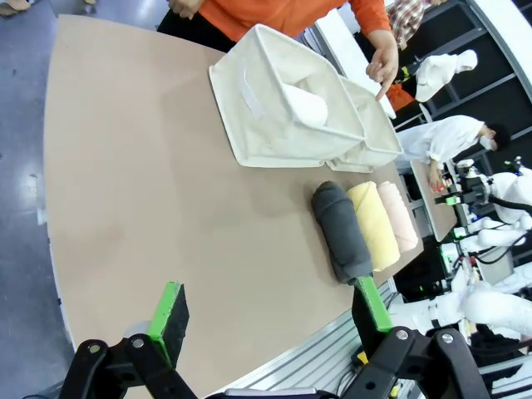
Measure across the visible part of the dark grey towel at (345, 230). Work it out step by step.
Physical size ≈ 6.9 cm
Edge pixels: (325, 237), (358, 226)
Apparent size = √((358 - 325)² + (237 - 226)²) = 35 px
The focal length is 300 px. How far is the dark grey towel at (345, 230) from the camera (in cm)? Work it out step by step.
Depth = focal length × physical size / apparent size = 300 × 6.9 / 35 = 59.1 cm
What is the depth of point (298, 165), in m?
0.62
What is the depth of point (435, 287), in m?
1.97
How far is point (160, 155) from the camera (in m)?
0.40
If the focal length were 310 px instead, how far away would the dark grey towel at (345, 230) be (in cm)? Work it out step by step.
Depth = focal length × physical size / apparent size = 310 × 6.9 / 35 = 61.1 cm
